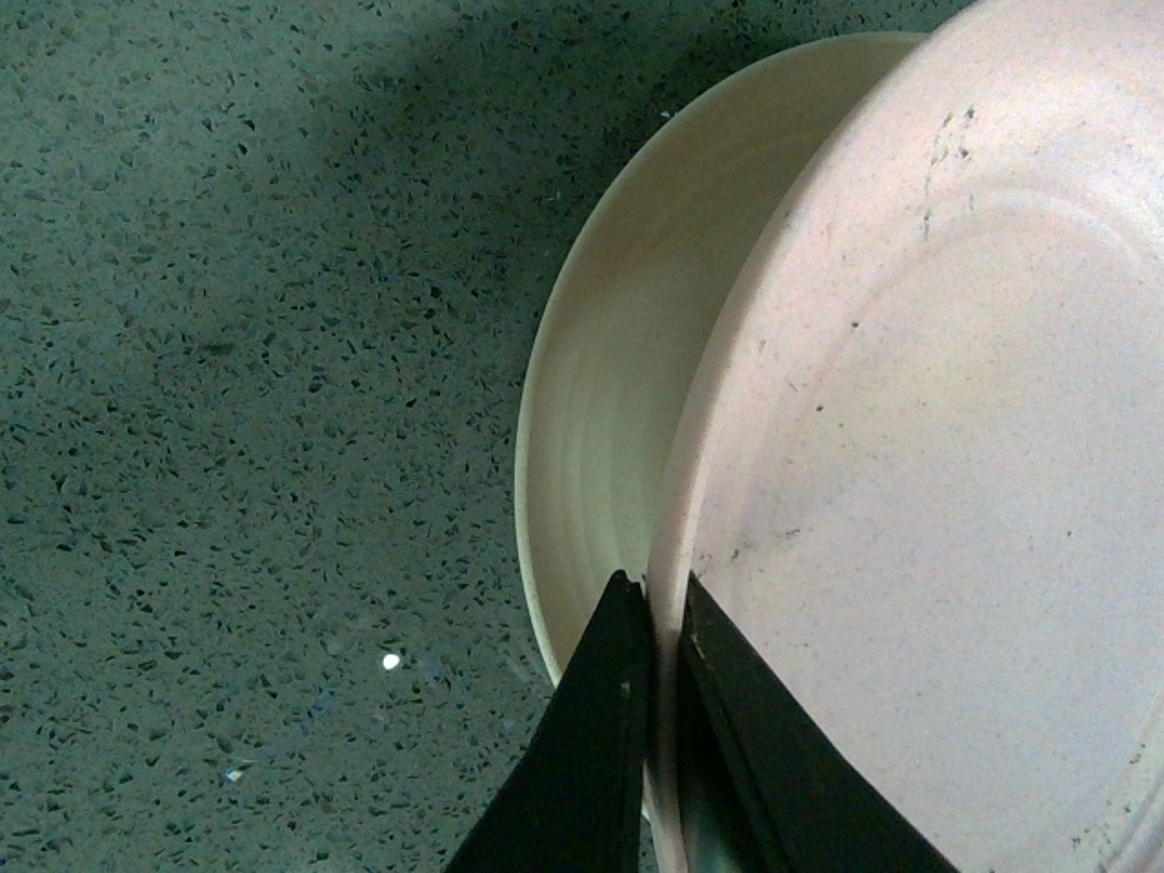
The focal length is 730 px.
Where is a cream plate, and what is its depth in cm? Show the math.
Position in the image: (612, 399)
Edges: (522, 576), (795, 48)
Size in the image = √((795 − 522)² + (576 − 48)²) = 594 px
True size ≈ 13.4 cm
Distance from the camera = focal length × true size ÷ size in the image = 730 × 13.4 ÷ 594 = 16.5 cm
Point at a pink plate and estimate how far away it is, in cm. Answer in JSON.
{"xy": [928, 455], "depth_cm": 13.5}
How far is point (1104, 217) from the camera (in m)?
0.148
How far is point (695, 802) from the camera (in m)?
0.077
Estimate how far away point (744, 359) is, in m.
0.085
